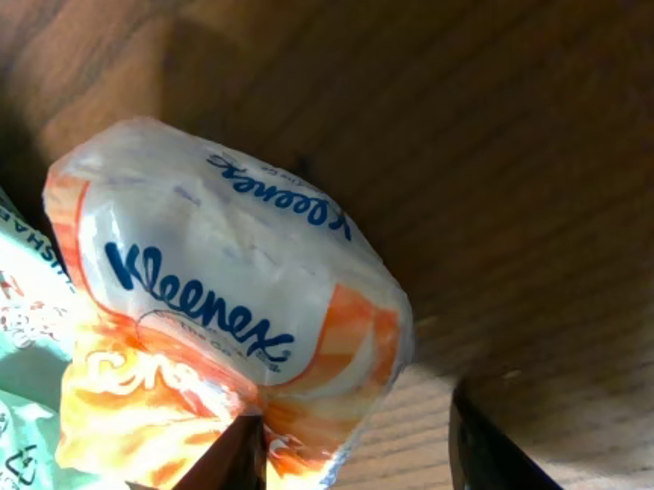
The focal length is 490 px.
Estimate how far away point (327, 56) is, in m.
0.08
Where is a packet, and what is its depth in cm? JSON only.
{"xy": [246, 321], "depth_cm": 7.1}
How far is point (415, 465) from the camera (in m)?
0.11
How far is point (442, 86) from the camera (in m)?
0.07
